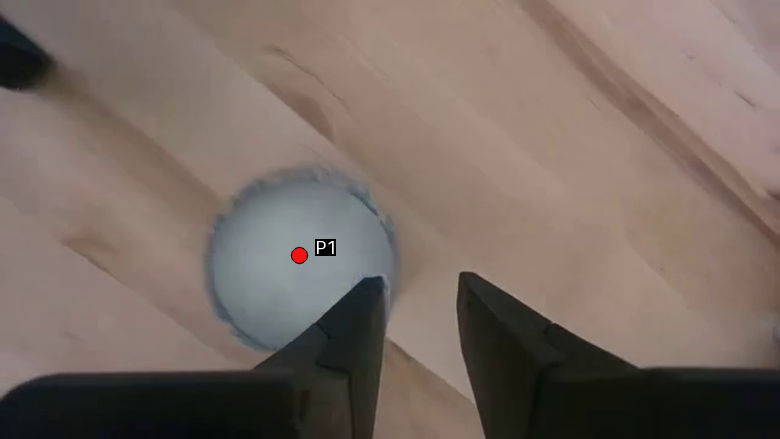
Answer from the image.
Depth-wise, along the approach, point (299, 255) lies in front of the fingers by 1.6 in.
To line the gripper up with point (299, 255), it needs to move 1.7 in to the left.
